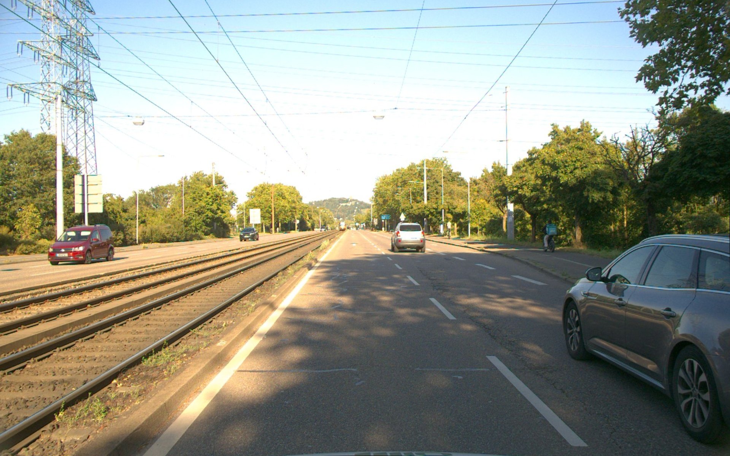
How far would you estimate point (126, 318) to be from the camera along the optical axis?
10.8 m

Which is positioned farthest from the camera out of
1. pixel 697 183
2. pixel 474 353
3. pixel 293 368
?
pixel 697 183

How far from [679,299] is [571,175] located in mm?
25651

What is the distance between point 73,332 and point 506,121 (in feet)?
136

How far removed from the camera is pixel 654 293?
18.3ft

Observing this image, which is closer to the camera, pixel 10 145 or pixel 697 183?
pixel 697 183

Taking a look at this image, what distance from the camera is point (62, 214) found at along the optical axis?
177 feet

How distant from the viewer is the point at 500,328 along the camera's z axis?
9461 millimetres

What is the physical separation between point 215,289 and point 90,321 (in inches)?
263

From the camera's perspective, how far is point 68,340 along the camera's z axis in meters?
9.56

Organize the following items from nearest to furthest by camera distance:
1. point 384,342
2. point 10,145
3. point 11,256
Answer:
point 384,342 < point 11,256 < point 10,145

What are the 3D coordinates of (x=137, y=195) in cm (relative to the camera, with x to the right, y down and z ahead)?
(-2326, -269, 6125)

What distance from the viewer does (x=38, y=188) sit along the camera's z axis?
56924 millimetres

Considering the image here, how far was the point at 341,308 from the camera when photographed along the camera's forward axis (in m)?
11.8

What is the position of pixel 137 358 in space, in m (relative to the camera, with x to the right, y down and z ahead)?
(-3.11, 1.70, 8.16)

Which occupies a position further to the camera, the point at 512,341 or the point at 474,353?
the point at 512,341

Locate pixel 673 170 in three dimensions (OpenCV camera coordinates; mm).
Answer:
(9176, -1574, 18614)

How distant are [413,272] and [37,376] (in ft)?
47.3

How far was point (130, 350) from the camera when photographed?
866cm

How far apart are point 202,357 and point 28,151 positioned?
185 feet

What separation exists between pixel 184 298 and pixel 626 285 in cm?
1100

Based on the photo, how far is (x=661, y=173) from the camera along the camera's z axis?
65.1 feet

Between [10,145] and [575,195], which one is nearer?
[575,195]
